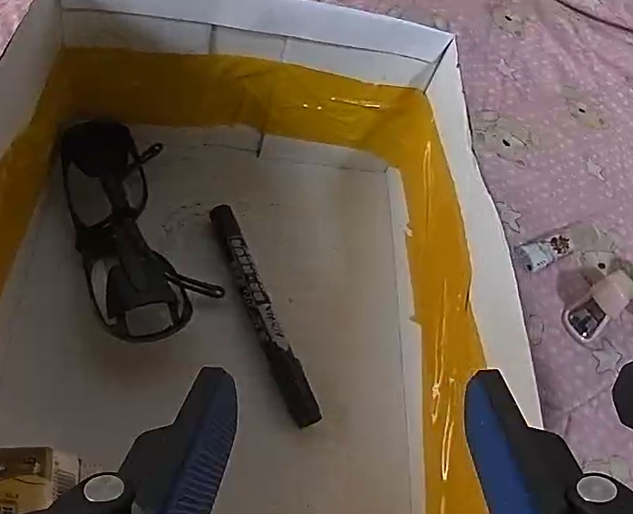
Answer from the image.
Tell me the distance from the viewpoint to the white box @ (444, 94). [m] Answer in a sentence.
Its depth is about 0.281 m.

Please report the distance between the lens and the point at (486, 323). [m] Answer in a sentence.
The depth is 0.218 m.

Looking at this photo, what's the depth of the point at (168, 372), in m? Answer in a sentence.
That's 0.275 m.

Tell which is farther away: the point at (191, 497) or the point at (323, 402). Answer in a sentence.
The point at (323, 402) sits farther back.

